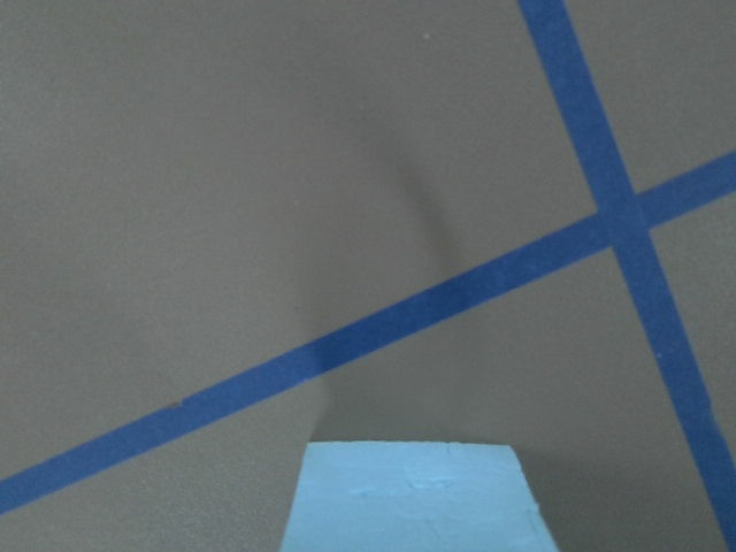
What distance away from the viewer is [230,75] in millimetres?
135

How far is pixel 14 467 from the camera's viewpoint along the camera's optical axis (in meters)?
0.16

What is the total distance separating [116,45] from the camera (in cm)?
13.4

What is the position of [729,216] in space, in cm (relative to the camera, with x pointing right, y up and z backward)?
(9.5, 1.6, -13.9)

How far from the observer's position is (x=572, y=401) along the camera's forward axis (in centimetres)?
15.1

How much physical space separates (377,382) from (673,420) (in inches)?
3.33

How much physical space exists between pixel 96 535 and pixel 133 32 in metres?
0.15

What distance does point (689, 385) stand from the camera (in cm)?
14.9

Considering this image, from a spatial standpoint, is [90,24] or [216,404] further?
[216,404]

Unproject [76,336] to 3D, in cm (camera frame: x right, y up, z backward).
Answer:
(-8.2, -1.6, -15.0)

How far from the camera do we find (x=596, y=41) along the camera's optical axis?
131 millimetres

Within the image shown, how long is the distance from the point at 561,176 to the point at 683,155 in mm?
31

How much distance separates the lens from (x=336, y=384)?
151 mm

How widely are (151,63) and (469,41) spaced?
0.08m

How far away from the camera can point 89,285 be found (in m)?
0.15

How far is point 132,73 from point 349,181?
0.06 m

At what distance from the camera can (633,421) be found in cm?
15.1

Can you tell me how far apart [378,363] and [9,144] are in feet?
0.38

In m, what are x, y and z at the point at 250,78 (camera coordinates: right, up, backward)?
(-0.030, 0.050, -0.135)
